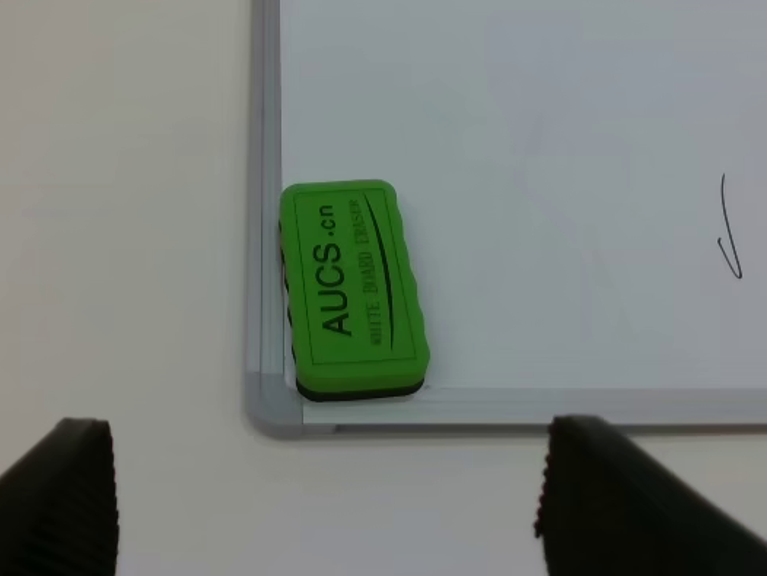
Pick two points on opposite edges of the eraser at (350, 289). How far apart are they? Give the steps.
Actual size ~ 6.1 cm
Endpoints: (288, 297), (414, 282)
Size in pixels = sqrt((414 - 288)**2 + (297 - 282)**2) = 127 px
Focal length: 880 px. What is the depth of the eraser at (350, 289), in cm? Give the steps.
Distance = focal length * actual size / size in pixels = 880 * 6.1 / 127 = 42.3 cm
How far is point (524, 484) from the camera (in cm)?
11.5
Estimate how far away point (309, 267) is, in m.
0.420
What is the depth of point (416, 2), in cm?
58.3
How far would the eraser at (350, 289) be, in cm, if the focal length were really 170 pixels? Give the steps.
Distance = focal length * actual size / size in pixels = 170 * 6.1 / 127 = 8.2 cm
